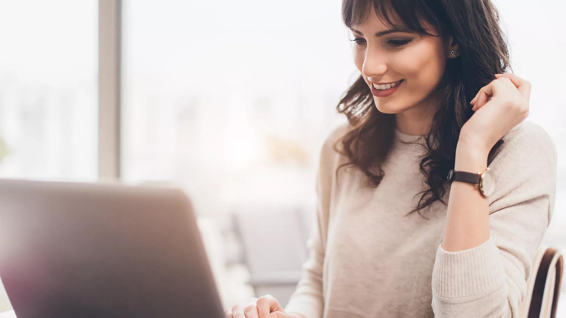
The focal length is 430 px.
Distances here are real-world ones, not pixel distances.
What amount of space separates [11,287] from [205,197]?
2618 mm

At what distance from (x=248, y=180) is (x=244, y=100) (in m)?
0.61

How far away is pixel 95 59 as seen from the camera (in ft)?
7.38

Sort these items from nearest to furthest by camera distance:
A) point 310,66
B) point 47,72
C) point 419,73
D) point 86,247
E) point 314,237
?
point 86,247 → point 419,73 → point 314,237 → point 47,72 → point 310,66

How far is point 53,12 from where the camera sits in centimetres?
206

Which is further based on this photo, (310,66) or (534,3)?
(310,66)

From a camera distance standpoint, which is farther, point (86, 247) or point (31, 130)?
point (31, 130)

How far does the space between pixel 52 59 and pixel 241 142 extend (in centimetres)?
143

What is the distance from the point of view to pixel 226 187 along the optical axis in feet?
10.8

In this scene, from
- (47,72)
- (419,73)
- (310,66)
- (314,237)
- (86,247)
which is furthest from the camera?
(310,66)

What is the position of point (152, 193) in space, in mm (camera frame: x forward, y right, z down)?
(475, -144, 38)

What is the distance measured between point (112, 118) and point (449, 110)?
6.22 ft

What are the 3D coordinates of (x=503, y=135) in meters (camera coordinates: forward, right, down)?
(0.76, 0.39, -0.04)

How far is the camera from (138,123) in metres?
2.74

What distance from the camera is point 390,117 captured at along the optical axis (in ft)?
3.46

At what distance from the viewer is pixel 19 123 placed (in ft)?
6.71

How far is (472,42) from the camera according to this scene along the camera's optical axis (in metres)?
0.83

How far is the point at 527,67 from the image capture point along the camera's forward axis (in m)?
2.14

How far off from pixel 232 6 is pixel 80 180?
2599 millimetres

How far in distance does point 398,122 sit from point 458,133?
195mm

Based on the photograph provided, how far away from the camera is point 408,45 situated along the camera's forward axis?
2.69ft

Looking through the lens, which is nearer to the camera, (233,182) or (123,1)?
(123,1)

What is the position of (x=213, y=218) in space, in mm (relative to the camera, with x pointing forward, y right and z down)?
(3197, -517, 444)
